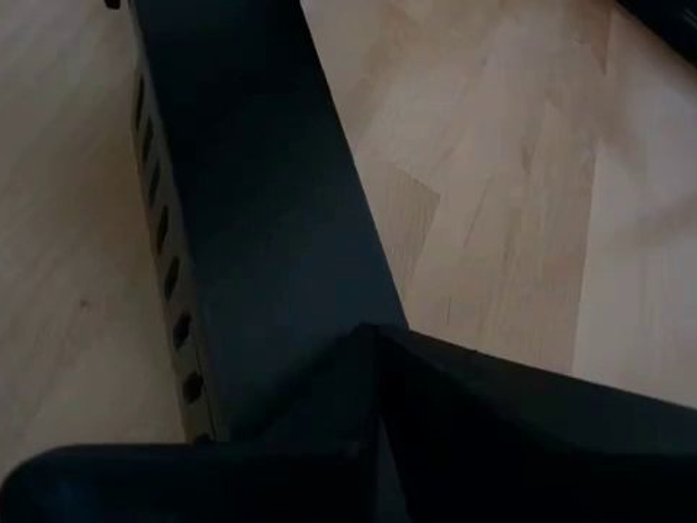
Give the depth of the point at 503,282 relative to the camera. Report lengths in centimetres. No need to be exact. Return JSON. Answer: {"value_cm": 21}
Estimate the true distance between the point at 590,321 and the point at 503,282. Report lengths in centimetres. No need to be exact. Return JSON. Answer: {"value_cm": 5}
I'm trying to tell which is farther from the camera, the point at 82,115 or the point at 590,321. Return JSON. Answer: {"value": "point at 590,321"}
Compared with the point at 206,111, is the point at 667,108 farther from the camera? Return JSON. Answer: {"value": true}
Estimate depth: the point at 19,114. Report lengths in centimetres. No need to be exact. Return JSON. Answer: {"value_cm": 14}
